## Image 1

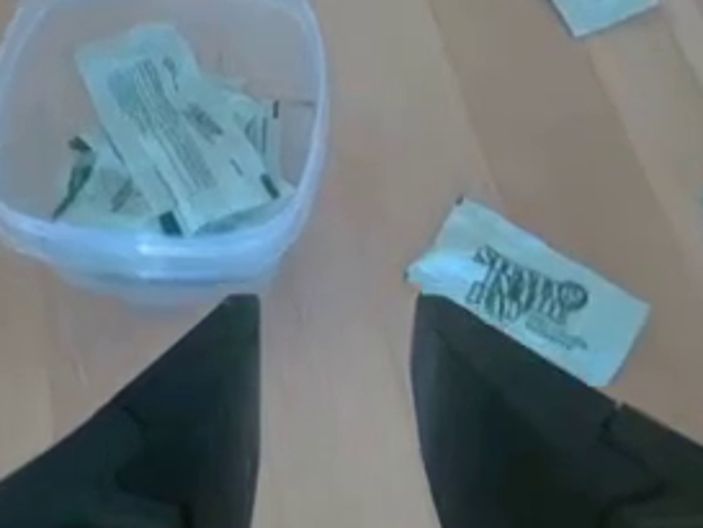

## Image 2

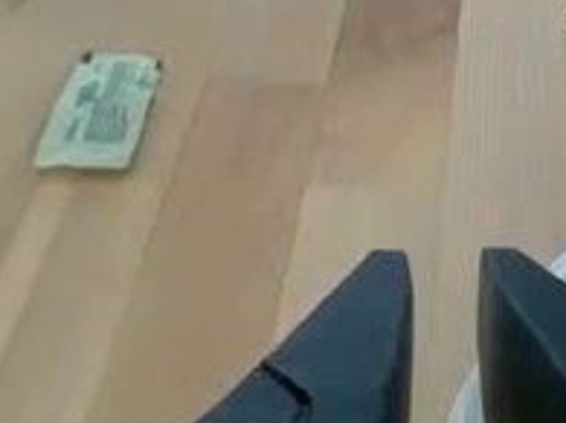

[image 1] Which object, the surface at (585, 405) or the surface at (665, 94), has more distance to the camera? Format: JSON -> {"result": "surface at (665, 94)"}
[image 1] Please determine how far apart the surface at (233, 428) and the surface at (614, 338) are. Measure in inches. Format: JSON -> {"result_in": 7.5}
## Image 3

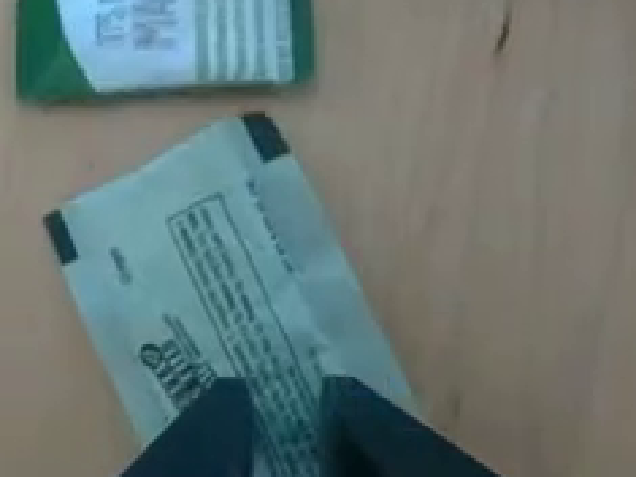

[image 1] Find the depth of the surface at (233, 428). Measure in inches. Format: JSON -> {"result_in": 2.8}
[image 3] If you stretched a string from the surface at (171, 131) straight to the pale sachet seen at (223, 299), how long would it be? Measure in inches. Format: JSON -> {"result_in": 0.9}
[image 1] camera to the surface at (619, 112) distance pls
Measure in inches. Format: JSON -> {"result_in": 11.0}
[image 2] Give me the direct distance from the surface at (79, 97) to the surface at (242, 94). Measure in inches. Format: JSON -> {"result_in": 2.4}
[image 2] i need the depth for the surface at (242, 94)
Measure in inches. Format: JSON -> {"result_in": 14.2}
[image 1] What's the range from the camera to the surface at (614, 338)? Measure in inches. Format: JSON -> {"result_in": 9.6}
